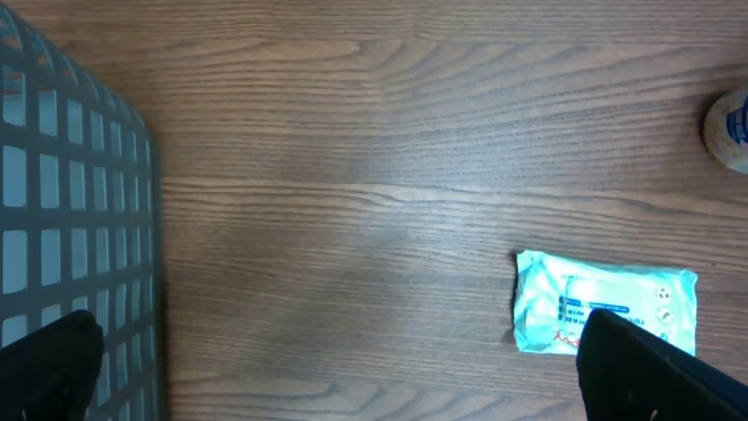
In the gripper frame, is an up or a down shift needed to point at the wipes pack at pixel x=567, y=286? down
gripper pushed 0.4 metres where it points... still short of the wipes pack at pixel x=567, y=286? no
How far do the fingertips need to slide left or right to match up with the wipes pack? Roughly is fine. 0.18 metres right
